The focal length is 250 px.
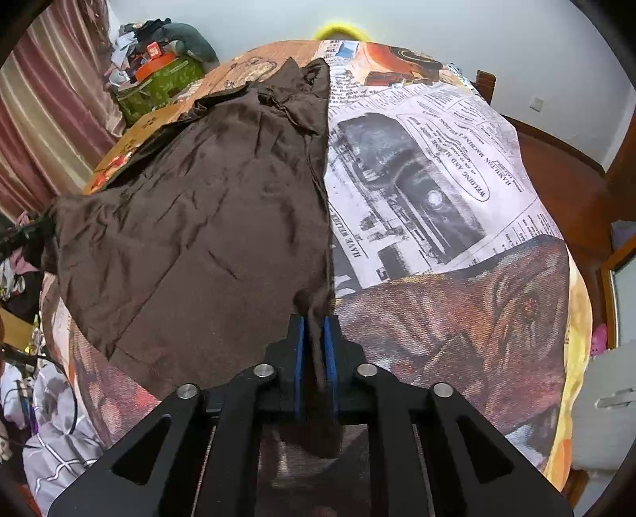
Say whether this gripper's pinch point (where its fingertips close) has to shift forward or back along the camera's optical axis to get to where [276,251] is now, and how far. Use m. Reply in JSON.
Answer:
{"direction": "forward", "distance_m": 0.027}

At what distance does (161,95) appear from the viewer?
107.5 centimetres

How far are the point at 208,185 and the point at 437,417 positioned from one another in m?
0.239

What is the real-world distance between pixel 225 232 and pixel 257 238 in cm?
2.7

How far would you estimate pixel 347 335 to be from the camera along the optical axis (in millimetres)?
139

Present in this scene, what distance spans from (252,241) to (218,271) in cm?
3.2

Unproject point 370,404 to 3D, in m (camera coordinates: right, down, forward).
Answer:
(0.019, 0.044, 0.066)

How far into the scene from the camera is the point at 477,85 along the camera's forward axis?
52.1cm

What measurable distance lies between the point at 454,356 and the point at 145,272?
0.218m

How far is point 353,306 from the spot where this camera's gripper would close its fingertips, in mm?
33

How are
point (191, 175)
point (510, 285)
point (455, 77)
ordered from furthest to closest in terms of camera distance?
1. point (455, 77)
2. point (191, 175)
3. point (510, 285)

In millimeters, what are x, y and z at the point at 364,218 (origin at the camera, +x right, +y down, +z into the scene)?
(40, -34, 180)

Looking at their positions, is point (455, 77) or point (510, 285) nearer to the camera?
point (510, 285)

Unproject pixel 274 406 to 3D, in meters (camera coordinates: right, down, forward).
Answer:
(-0.011, 0.044, 0.066)

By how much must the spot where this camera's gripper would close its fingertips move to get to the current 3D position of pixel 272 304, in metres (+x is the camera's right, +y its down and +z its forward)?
(-0.022, -0.014, 0.006)

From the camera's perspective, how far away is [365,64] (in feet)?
1.418

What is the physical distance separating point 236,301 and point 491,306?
0.163m

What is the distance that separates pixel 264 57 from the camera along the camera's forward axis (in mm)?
534

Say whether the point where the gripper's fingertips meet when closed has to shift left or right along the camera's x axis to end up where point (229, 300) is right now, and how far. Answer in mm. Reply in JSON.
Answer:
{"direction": "left", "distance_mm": 49}

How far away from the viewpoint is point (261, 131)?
0.775 ft

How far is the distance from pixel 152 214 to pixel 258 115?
0.158 m

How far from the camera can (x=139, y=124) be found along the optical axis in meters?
0.705

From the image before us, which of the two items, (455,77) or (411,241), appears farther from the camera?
(455,77)

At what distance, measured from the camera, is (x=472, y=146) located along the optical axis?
166 mm

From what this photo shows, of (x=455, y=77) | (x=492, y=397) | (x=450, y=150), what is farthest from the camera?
(x=455, y=77)

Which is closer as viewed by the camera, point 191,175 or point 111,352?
point 111,352

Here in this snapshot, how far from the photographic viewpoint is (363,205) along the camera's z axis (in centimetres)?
18.6
